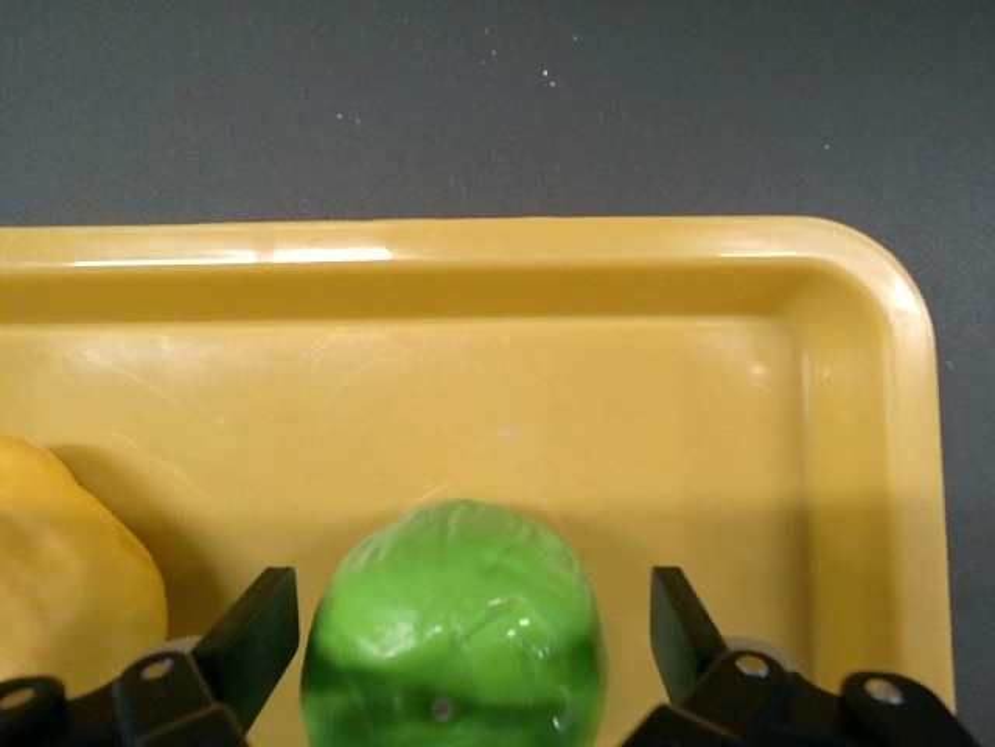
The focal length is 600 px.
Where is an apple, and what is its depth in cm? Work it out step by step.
Position in the image: (453, 624)
Edge pixels: (313, 623), (599, 623)
Size in pixels = 599 - 313 = 286 px
Physical size ≈ 6.6 cm
Distance from the camera = focal length × physical size / size in pixels = 600 × 6.6 / 286 = 13.8 cm
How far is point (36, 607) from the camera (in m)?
0.147
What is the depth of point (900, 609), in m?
0.166
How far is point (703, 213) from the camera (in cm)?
19.2
